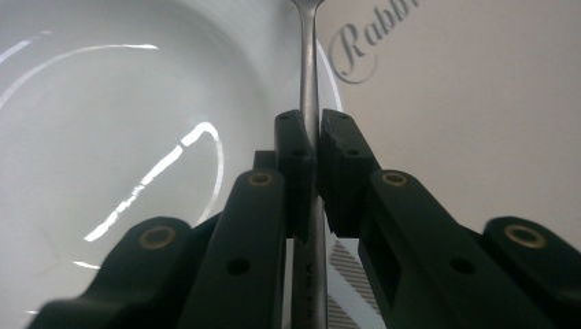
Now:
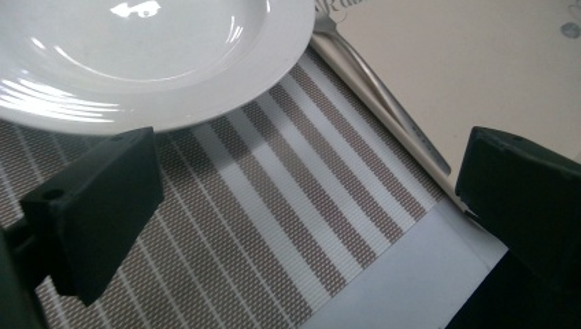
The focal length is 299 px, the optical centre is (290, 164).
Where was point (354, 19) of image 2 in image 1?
[388, 67]
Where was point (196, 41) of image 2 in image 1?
[189, 180]
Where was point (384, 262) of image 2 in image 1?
out of view
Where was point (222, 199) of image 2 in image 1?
out of view
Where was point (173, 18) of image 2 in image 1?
[148, 147]
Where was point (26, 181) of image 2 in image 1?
out of view
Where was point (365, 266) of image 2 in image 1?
out of view
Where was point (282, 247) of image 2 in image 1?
out of view
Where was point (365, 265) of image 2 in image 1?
out of view
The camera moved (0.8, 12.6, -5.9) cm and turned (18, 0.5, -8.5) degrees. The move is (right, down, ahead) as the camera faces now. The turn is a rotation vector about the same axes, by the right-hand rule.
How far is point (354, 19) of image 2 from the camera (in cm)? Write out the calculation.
Same point in image 1: (388, 67)
Lens distortion: small
Corrected for the turn = (388, 67) rotated by (-18, -0.5, 8.5) degrees = (387, 178)
Shift in y = 178 - 19 = 159 px
Pixels from centre = 178 - 164 = 14 px
Depth = (focal length * move down - pixels from centre * move ahead) / shift = (299 * 12.6 - 14 * (-5.9)) / 159 = (3767.4 - (-82.6)) / 159 = 3850 / 159 = 24.2 cm
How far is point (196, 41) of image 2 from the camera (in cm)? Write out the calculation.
Same point in image 1: (189, 180)
Lens distortion: small
Corrected for the turn = (189, 180) rotated by (-18, -0.5, 8.5) degrees = (171, 262)
Shift in y = 262 - 41 = 221 px
Pixels from centre = 262 - 164 = 98 px
Depth = (focal length * move down - pixels from centre * move ahead) / shift = (299 * 12.6 - 98 * (-5.9)) / 221 = (3767.4 - (-578.2)) / 221 = 4345.6 / 221 = 19.7 cm
